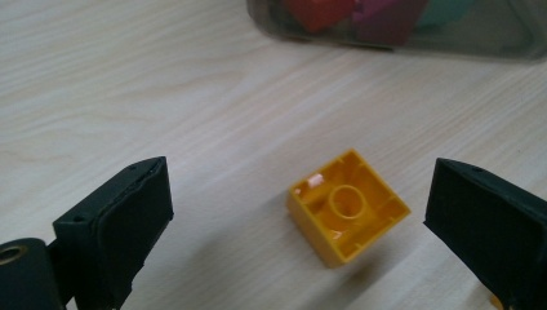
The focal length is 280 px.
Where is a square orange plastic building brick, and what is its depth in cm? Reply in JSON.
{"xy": [346, 208], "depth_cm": 11.2}
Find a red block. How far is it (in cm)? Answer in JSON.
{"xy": [318, 13], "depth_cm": 15.7}
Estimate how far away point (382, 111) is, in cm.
15.1
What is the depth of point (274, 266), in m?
0.11
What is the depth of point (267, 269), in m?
0.11
